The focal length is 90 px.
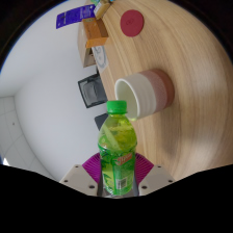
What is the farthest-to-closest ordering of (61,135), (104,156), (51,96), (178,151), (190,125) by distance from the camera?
(61,135)
(51,96)
(178,151)
(190,125)
(104,156)

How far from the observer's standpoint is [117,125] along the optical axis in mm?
103

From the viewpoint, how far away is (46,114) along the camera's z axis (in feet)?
4.078

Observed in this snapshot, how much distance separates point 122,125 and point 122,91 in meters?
0.083

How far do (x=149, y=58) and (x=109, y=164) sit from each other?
0.647 feet

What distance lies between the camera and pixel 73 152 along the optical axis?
1549 millimetres

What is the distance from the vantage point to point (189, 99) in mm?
108

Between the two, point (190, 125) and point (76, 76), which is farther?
point (76, 76)

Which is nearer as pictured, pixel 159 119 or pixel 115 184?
pixel 115 184

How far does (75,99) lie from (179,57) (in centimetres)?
154.2

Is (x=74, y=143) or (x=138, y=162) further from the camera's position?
(x=74, y=143)

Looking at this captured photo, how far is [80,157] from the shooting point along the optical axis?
1624mm

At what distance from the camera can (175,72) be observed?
0.371ft

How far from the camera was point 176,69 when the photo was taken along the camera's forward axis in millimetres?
108

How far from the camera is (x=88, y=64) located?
3.334 feet

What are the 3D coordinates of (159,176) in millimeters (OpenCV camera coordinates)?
(44, 62, 70)

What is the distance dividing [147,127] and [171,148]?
10.2 cm

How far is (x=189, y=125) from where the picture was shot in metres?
0.123

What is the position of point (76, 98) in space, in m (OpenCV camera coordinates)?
(-0.682, -0.297, 1.401)

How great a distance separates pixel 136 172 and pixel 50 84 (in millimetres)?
1709

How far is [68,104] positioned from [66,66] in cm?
68.9

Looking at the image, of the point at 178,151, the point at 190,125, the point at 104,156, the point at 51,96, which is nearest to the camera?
the point at 104,156

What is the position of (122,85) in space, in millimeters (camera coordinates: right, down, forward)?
(9, -53, 153)
